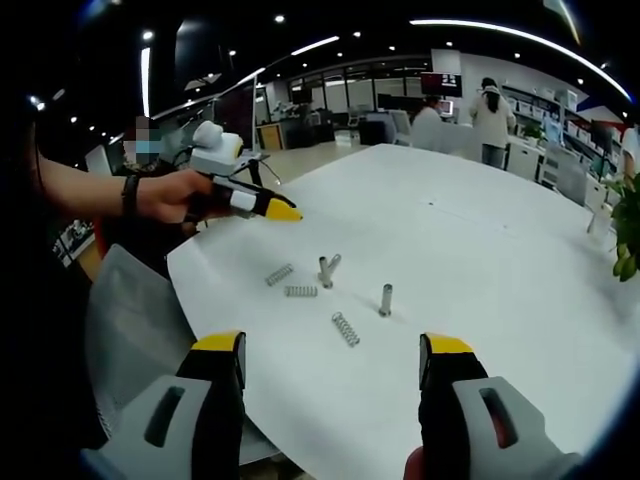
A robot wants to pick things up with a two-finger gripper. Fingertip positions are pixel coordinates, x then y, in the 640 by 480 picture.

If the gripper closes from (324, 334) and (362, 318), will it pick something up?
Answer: Yes

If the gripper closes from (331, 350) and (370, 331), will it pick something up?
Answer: No

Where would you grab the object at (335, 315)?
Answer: [[327, 334], [359, 319]]

